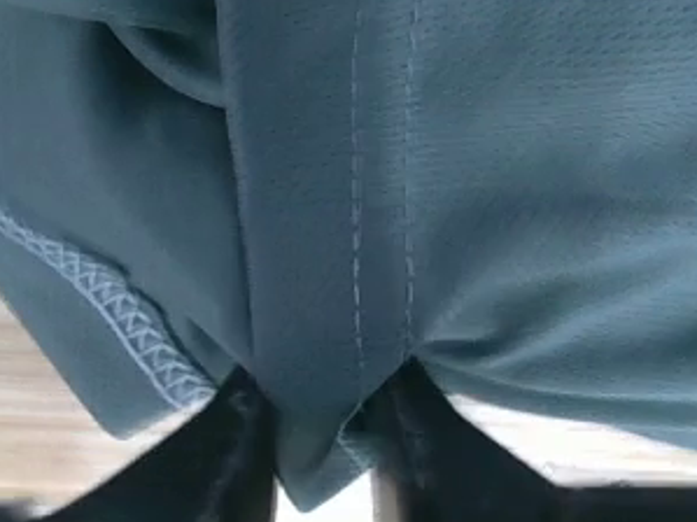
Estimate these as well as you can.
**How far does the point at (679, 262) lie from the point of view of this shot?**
12.4 centimetres.

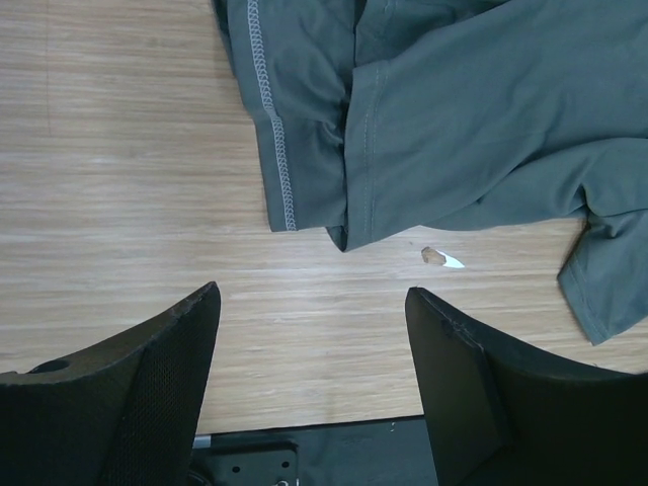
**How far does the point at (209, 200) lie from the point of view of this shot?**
27.5 centimetres.

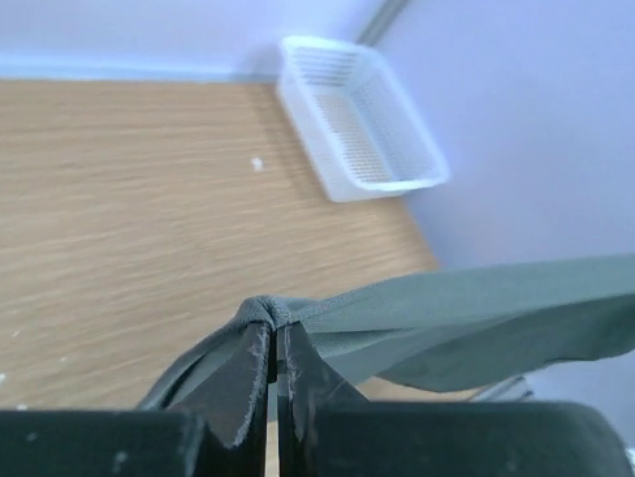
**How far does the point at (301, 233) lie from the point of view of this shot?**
87.0 centimetres.

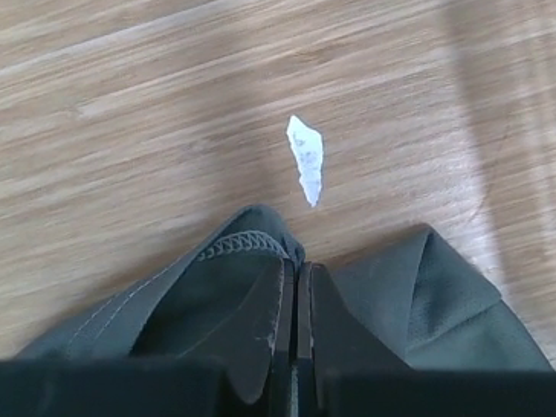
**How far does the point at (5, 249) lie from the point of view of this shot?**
20.6 centimetres.

